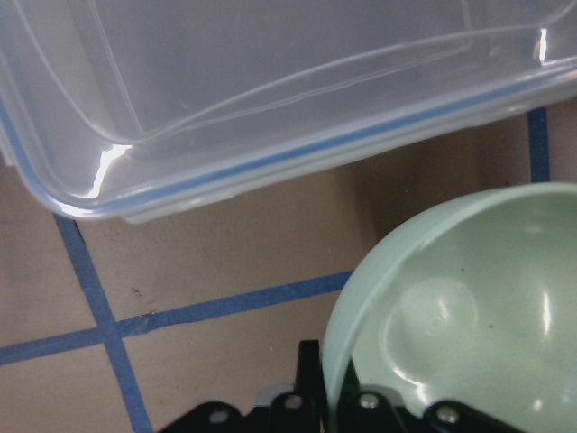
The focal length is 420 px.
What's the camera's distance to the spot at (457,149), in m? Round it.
The depth is 0.21 m.
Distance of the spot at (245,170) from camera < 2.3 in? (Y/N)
N.
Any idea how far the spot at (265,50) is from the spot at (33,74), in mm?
Best guess: 106 mm.
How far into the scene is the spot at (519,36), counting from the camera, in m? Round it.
0.20 m from the camera.
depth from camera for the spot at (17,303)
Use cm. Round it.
I'd say 22 cm.
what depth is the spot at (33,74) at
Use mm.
Roughly 189 mm.
